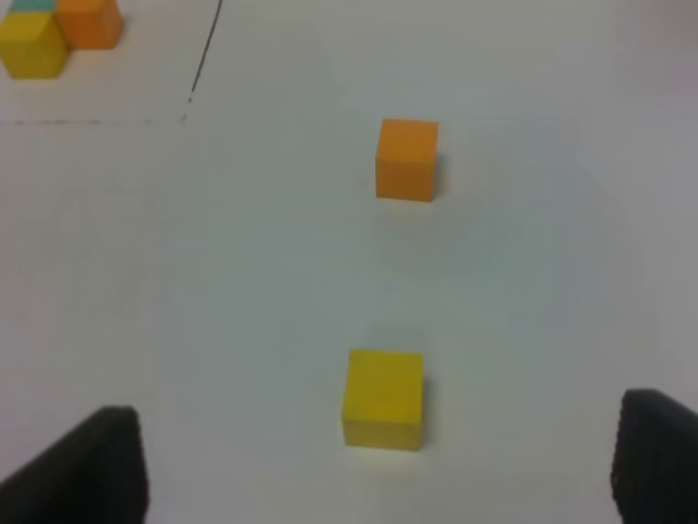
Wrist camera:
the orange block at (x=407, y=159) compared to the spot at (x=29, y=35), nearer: orange block at (x=407, y=159)
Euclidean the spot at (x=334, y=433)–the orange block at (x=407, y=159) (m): 0.155
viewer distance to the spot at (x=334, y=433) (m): 0.310
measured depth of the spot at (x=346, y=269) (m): 0.367
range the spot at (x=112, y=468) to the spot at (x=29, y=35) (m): 0.438
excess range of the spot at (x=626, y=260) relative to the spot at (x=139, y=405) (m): 0.049
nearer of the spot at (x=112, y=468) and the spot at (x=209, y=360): spot at (x=112, y=468)
